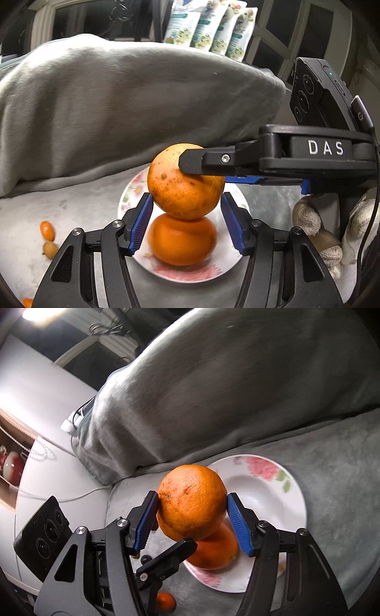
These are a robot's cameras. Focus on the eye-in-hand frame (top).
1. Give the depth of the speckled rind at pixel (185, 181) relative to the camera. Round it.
It's 4 in away.
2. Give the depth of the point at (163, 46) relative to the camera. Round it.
It's 6 in away.
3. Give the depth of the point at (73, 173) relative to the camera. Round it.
It's 7 in away.
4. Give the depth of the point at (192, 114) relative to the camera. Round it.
It's 9 in away.
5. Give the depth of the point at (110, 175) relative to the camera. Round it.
It's 9 in away.
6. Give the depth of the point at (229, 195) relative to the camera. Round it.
It's 4 in away.
